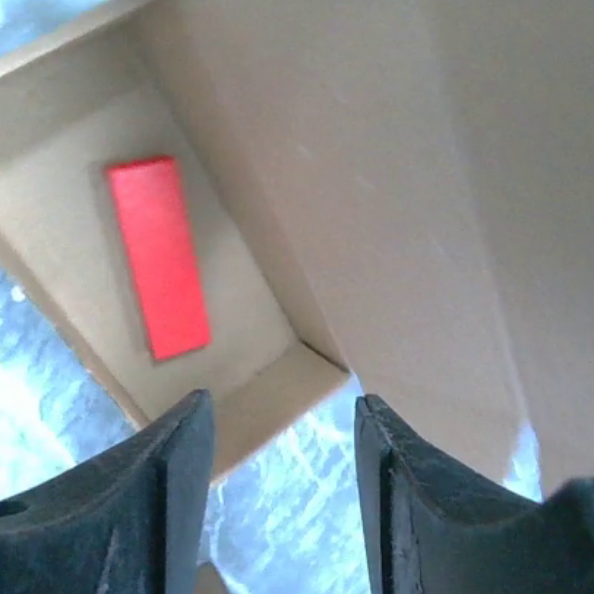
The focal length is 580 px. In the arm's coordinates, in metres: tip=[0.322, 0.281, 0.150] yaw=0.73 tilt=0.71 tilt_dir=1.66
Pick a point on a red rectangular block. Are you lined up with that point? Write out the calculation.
Red rectangular block: at (144, 185)
Going straight down, the gripper lands at: (167, 287)
Gap right in the image ≈ -0.007 m
Gap up in the image ≈ 0.045 m
Image right, in the arm's axes = (cos(yaw), sin(yaw)) = (cos(0.73), sin(0.73)) = (0.745, 0.667)
Image up, in the arm's axes = (-sin(yaw), cos(yaw)) = (-0.667, 0.745)
Move = gap right × image right + gap up × image up = -0.007 × (0.745, 0.667) + 0.045 × (-0.667, 0.745) = (-0.035, 0.029) m
Goal = tip + move = (0.322, 0.281) + (-0.035, 0.029) = (0.287, 0.310) m
Length of the move = √((-0.035)² + 0.029²) = 0.045 m
Lined up (within 0.02 m)? 0.045 ≥ 0.02, so no
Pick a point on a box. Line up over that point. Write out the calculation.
Box: at (407, 163)
Going straight down, the gripper lands at: (167, 287)
Gap right in the image ≈ 0.040 m
Gap up in the image ≈ 0.058 m
Image right, in the arm's axes = (cos(yaw), sin(yaw)) = (cos(0.73), sin(0.73)) = (0.745, 0.667)
Image up, in the arm's axes = (-sin(yaw), cos(yaw)) = (-0.667, 0.745)
Move = gap right × image right + gap up × image up = 0.040 × (0.745, 0.667) + 0.058 × (-0.667, 0.745) = (-0.009, 0.070) m
Goal = tip + move = (0.322, 0.281) + (-0.009, 0.070) = (0.313, 0.351) m
Length of the move = √((-0.009)² + 0.070²) = 0.071 m
Lined up before the move (within 0.02 m)? 0.071 ≥ 0.02, so no
